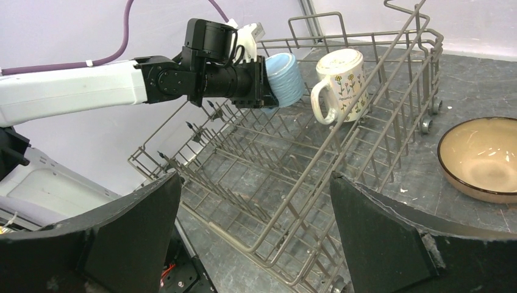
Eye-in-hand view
Q1. Is the pixel column number of the white patterned mug @ column 339, row 67 higher than that of the image's centre column?
A1. yes

Q2. Compared with the spot now at the image centre, does the tan bowl @ column 478, row 143 slip out of the picture earlier or later when the camera turns right?
A2. later

